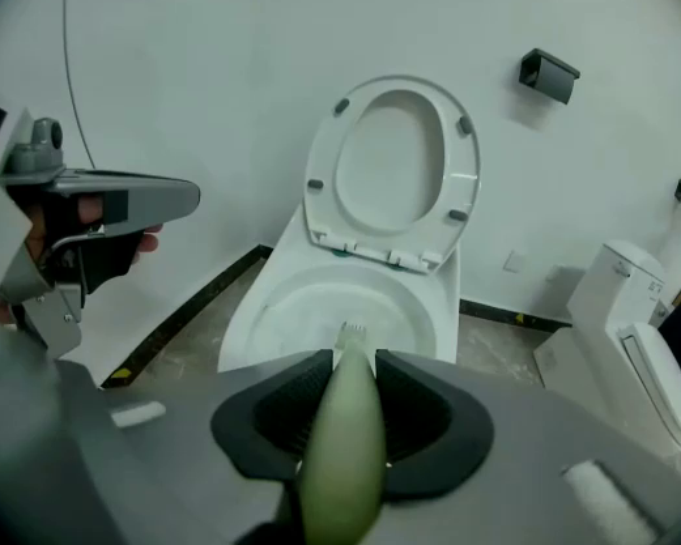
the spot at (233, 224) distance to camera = 0.83 m
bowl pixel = (316, 305)
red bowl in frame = 0
